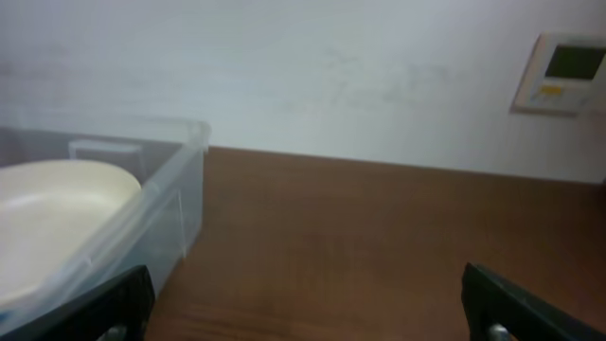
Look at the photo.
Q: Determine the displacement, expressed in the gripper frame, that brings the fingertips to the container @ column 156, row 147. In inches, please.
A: Left: 7.2 in, down: 2.5 in, forward: 11.3 in.
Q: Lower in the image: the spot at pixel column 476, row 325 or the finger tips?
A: The spot at pixel column 476, row 325.
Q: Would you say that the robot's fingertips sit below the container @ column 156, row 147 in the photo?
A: Yes.
